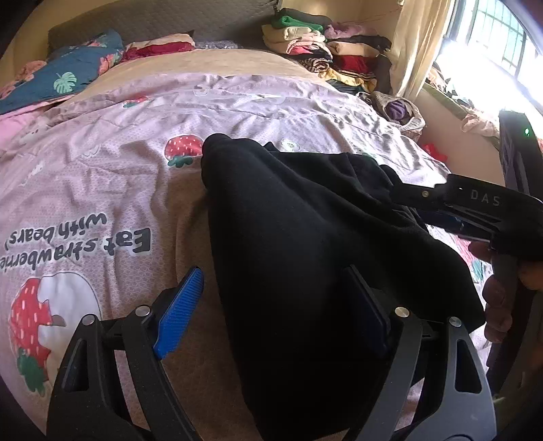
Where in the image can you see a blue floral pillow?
(64,78)

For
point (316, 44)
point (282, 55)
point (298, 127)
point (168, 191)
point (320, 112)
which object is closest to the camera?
point (168, 191)

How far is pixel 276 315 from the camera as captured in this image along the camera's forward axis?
0.091m

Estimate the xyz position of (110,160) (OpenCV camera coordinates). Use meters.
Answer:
(-0.207, -0.072, 0.205)

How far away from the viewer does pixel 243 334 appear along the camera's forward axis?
8.9 cm

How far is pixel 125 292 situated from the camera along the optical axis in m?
0.123

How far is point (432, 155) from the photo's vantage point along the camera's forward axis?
1136 mm

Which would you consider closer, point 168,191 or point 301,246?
point 301,246

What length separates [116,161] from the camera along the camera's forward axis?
8.09 inches

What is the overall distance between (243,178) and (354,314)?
4.41 inches

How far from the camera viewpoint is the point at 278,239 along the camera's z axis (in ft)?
0.382

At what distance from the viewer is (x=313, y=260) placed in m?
0.112

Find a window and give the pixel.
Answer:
[491, 51]

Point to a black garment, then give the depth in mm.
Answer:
(299, 237), 120 mm

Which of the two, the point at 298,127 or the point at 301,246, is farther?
the point at 298,127

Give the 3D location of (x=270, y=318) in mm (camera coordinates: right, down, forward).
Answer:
(0, 48, 90)

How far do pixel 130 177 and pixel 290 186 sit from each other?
0.178 meters

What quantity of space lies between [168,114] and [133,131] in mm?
74

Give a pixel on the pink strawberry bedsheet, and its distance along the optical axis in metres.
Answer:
[101,176], 0.187 metres

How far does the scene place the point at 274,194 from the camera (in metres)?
0.140

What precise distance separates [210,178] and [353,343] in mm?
146
